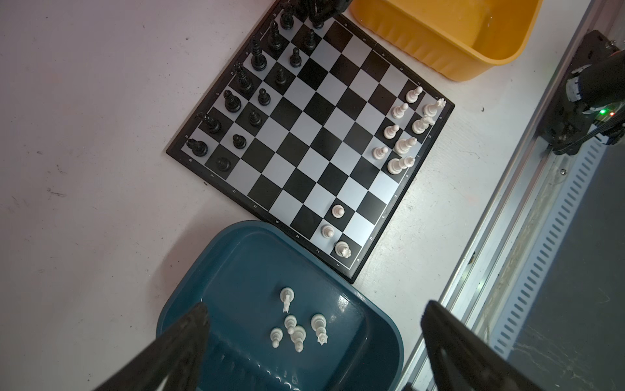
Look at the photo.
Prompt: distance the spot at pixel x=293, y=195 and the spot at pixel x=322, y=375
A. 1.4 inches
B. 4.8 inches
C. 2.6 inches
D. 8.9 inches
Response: D

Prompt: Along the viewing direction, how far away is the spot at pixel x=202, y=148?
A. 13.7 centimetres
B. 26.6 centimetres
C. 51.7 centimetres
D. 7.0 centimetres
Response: B

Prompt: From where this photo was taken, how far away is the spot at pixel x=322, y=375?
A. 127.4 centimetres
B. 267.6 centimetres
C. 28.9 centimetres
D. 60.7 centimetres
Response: C

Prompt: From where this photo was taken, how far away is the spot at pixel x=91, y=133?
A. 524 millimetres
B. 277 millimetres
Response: B

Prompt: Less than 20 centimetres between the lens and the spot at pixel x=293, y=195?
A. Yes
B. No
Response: B

